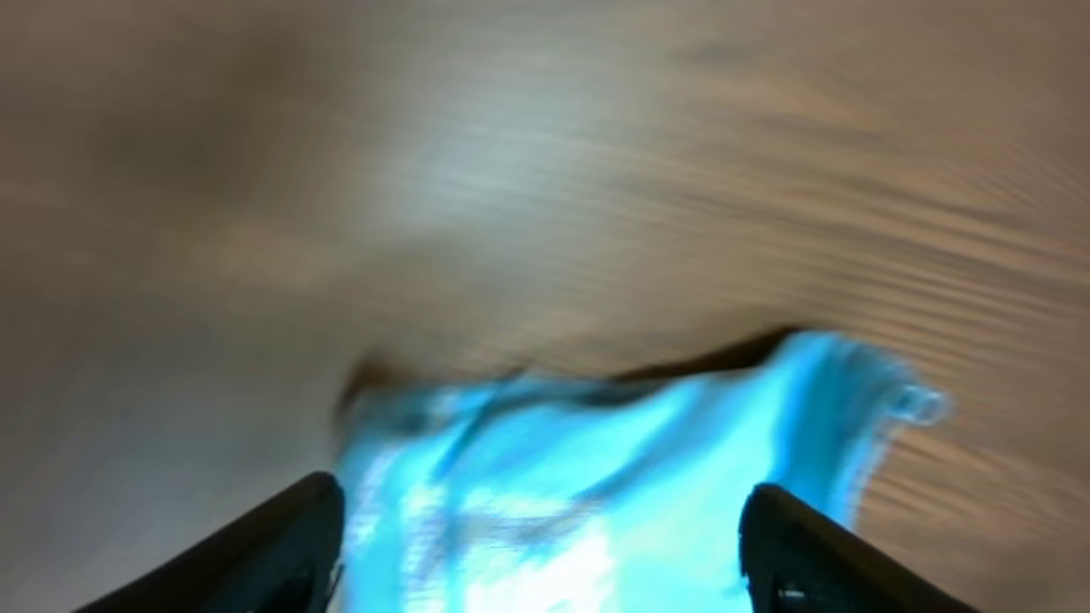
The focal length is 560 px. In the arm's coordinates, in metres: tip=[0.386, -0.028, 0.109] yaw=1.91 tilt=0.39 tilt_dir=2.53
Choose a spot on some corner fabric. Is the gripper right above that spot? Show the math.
Corner fabric: at (547, 491)
Where the gripper would land: (440, 327)
Offset right in the picture ≈ 0.042 m
Offset up in the picture ≈ -0.074 m
Picture right, in the arm's axes = (cos(yaw), sin(yaw)) = (cos(1.91), sin(1.91)) = (-0.333, 0.943)
Picture up, in the arm's axes = (-sin(yaw), cos(yaw)) = (-0.943, -0.333)
Move = offset right · picture right + offset up · picture up = 0.042 · (-0.333, 0.943) + (-0.074) · (-0.943, -0.333) = (0.056, 0.064) m
Goal = tip + move = (0.386, -0.028) + (0.056, 0.064) = (0.442, 0.036) m
Distance to move = √(0.056² + 0.064²) = 0.085 m
Lined up (within 0.02 m)? 0.085 ≥ 0.02, so no
